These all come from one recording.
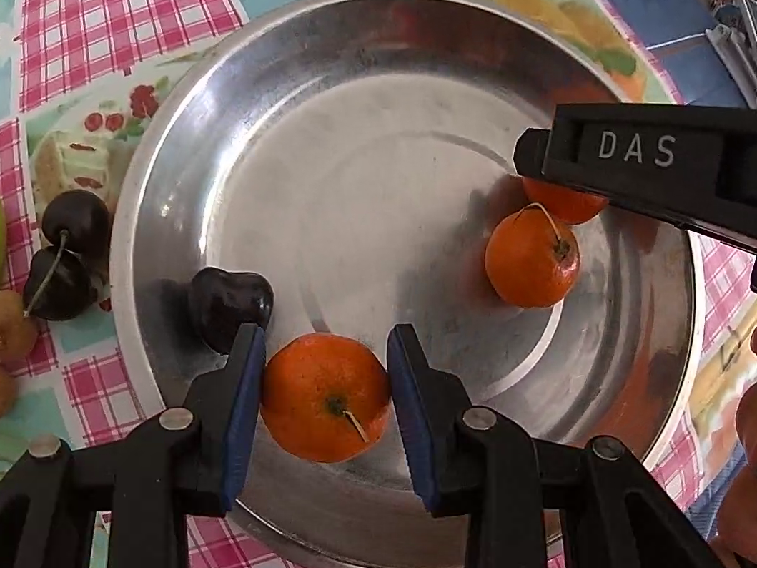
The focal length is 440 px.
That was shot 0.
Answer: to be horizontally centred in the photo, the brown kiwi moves right.
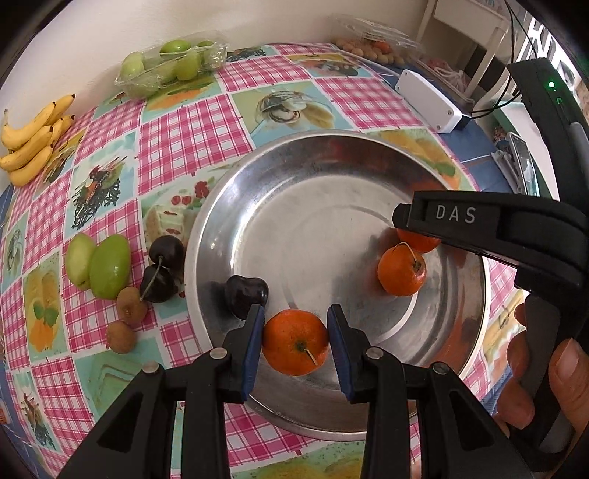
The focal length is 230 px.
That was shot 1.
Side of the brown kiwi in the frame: left.
